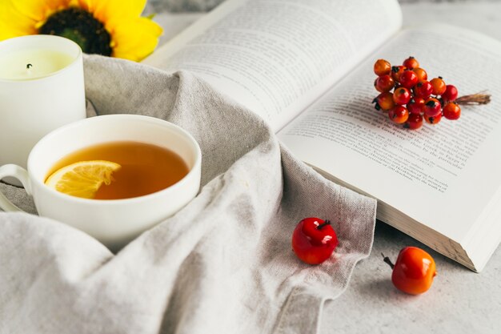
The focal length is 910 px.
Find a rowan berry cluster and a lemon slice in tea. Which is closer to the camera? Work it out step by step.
Rowan berry cluster: pixel (413, 94), depth ~ 59.6 cm
Lemon slice in tea: pixel (82, 178), depth ~ 49.1 cm
Compare the depths: 49.1 < 59.6
Closer: lemon slice in tea
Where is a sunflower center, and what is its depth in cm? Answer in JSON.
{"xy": [79, 30], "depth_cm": 62.6}
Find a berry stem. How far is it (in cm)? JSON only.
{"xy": [474, 98], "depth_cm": 63.0}
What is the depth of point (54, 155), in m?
0.497
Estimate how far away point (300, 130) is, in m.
0.604
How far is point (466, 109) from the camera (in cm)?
62.7
